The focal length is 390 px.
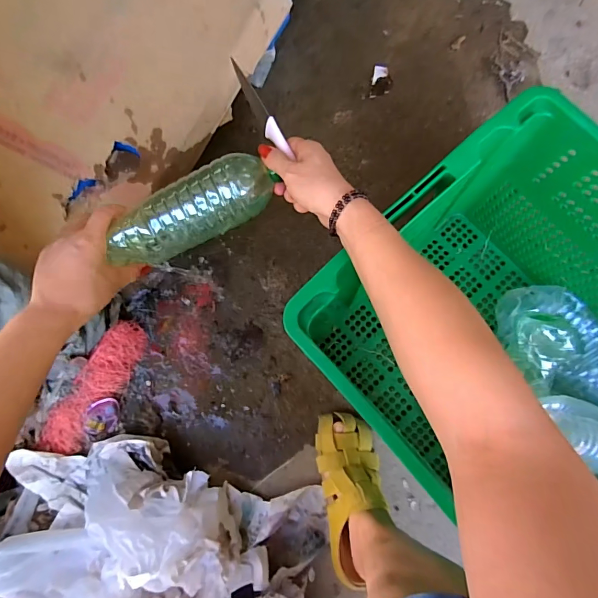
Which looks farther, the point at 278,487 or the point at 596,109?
the point at 596,109

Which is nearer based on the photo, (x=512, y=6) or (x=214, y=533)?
(x=214, y=533)

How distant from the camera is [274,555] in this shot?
2.151ft

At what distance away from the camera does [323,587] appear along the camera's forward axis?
667mm

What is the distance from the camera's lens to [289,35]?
83.9 cm

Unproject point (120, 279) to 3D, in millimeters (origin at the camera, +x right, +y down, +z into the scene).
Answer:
(-200, -22, 431)

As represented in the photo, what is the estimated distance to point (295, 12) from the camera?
2.783ft

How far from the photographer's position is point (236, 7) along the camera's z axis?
26.76 inches

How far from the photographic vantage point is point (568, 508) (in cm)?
21.5

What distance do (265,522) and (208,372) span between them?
0.27 metres

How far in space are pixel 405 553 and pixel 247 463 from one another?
347mm

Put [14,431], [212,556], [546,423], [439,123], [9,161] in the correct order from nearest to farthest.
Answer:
[546,423]
[14,431]
[212,556]
[9,161]
[439,123]

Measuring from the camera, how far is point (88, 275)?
39.3cm

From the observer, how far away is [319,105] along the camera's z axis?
80.5cm

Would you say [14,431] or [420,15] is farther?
[420,15]

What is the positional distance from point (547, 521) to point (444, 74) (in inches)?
33.78

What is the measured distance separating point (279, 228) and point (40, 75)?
1.593 ft

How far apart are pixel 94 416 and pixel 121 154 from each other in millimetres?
460

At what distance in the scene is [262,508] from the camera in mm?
654

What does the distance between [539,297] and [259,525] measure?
616 millimetres

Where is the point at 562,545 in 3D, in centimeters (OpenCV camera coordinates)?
(13.7, 12.8, 20.2)

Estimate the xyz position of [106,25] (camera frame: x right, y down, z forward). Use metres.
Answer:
(-0.341, -0.484, 0.678)

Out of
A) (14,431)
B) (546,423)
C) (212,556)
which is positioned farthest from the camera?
(212,556)
